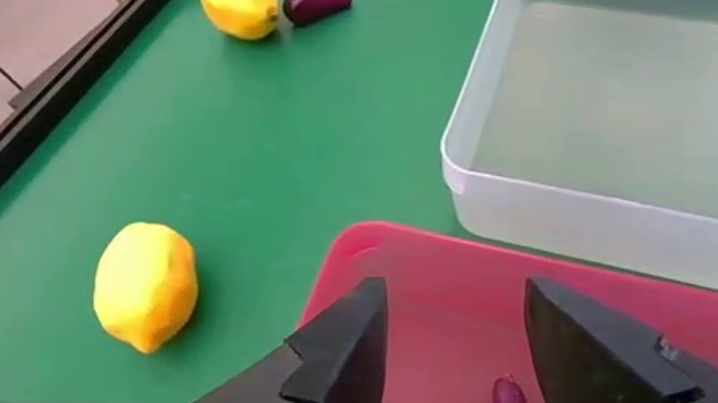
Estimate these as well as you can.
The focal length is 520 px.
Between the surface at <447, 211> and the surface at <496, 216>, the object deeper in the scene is the surface at <447, 211>.
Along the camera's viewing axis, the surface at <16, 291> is 0.330 m out.
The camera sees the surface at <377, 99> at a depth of 0.381 m.
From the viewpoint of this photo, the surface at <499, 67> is 0.364 m away.
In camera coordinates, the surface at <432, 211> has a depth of 0.316 m.
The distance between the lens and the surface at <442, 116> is 0.361 m.
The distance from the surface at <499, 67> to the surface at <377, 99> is 0.091 m.
